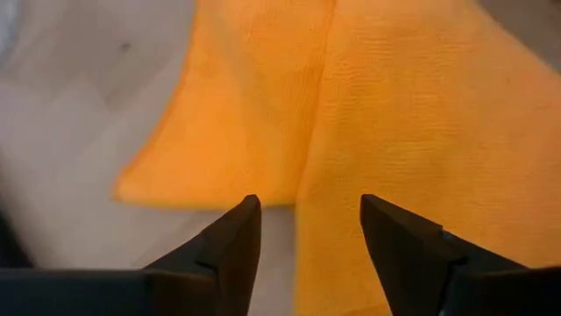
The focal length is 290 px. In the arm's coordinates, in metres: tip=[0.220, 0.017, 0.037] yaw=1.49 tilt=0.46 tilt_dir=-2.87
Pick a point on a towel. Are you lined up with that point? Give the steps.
Towel: pixel (403, 114)
Spot straight below the gripper: (314, 205)
Error right in the picture ≈ 0.042 m
Error up in the picture ≈ 0.042 m
Picture right, in the arm's axes = (cos(yaw), sin(yaw)) = (cos(1.49), sin(1.49)) = (0.081, 0.997)
Picture up, in the arm's axes = (-sin(yaw), cos(yaw)) = (-0.997, 0.081)
Move = error right × picture right + error up × picture up = 0.042 × (0.081, 0.997) + 0.042 × (-0.997, 0.081) = (-0.038, 0.045) m
Goal = tip + move = (0.220, 0.017) + (-0.038, 0.045) = (0.182, 0.062) m
Distance to move = √((-0.038)² + 0.045²) = 0.059 m
Lined up (within 0.02 m)? 0.059 ≥ 0.02, so no
